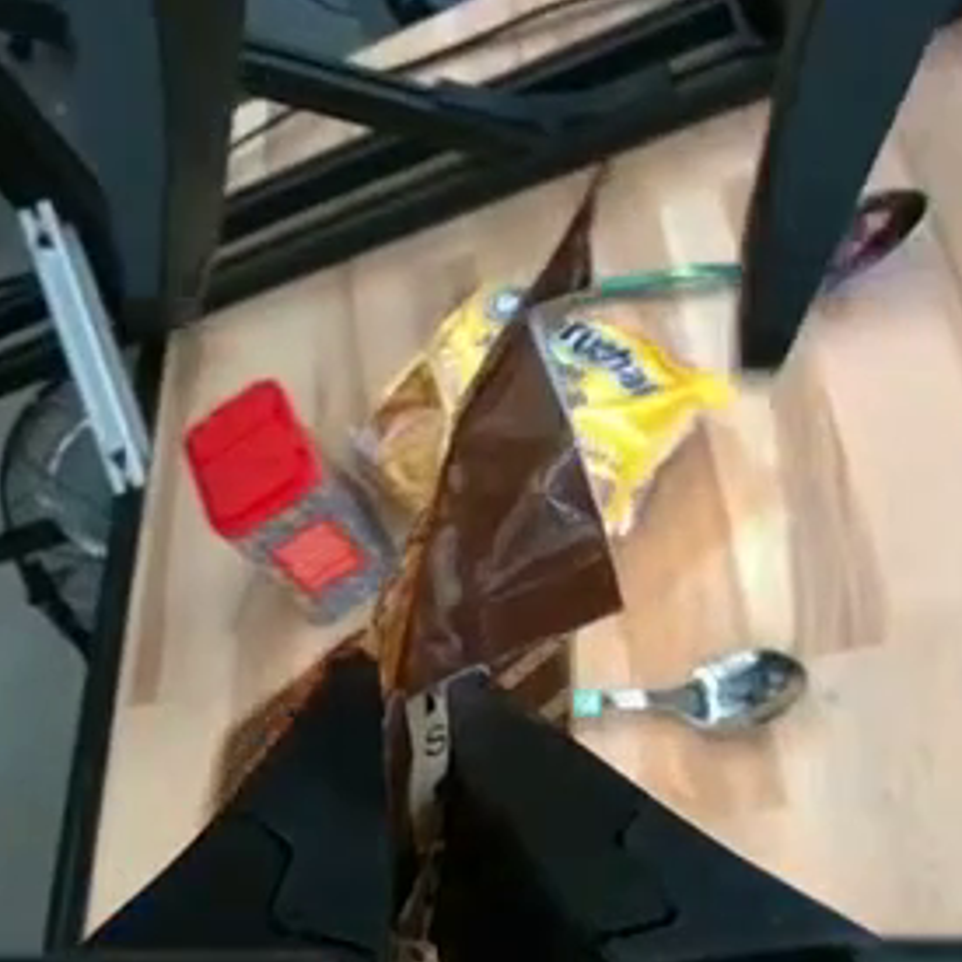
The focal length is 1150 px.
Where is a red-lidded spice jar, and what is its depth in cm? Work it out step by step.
Position in the image: (288, 512)
Edge pixels: (213, 409), (353, 606)
Apparent size = sqrt((353 - 213)^2 + (606 - 409)^2) = 242 px
Actual size ≈ 9.8 cm
Depth = focal length * actual size / apparent size = 1150 * 9.8 / 242 = 46.6 cm
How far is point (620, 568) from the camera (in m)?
0.42
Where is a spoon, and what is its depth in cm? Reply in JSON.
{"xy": [746, 687], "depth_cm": 36.6}
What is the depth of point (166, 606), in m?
0.53
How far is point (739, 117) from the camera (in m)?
0.52
